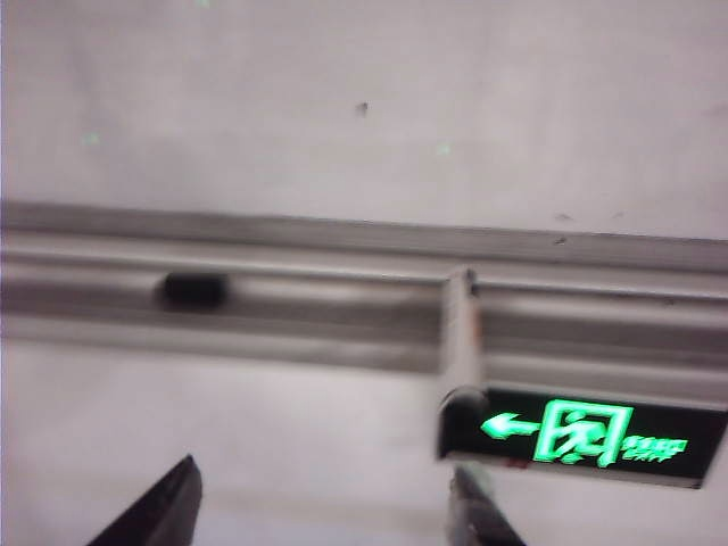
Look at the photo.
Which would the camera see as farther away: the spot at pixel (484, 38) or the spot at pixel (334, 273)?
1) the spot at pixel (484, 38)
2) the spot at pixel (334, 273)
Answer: 2
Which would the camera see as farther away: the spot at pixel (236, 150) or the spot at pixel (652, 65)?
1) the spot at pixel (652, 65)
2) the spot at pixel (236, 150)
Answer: 2
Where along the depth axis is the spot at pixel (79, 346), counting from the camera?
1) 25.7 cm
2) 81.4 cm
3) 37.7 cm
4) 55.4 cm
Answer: 1
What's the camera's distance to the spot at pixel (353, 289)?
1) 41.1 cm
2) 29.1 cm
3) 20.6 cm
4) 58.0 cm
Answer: 2
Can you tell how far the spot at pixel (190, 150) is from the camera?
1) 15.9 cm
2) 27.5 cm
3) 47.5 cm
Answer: 2
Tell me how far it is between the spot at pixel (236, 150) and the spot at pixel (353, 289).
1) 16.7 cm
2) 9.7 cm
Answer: 2
